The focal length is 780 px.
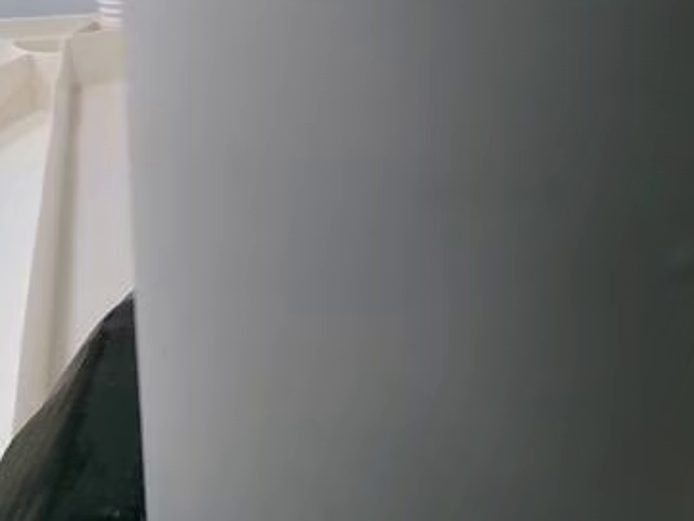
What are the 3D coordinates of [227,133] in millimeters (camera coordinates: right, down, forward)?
(-8, -8, 50)

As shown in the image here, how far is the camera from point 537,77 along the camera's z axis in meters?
0.04

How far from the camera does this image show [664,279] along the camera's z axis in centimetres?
4.9

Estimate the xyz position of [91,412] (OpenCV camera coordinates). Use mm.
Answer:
(-22, 13, 65)

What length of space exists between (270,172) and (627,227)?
22 millimetres

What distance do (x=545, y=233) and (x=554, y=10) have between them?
0.01m

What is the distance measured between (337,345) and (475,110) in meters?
0.02

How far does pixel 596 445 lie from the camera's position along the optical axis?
55 mm

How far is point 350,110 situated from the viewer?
0.05 m

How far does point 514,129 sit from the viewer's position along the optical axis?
0.04 m

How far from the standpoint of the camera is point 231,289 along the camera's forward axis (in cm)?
5.4

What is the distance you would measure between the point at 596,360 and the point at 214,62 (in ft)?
0.10

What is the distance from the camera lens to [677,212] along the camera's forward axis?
0.05 metres

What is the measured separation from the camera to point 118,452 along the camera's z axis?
62 millimetres

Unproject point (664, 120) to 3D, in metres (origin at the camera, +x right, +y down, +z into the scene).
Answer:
(0.018, -0.008, 0.045)

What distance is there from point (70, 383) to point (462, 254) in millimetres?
42

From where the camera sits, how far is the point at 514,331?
51mm
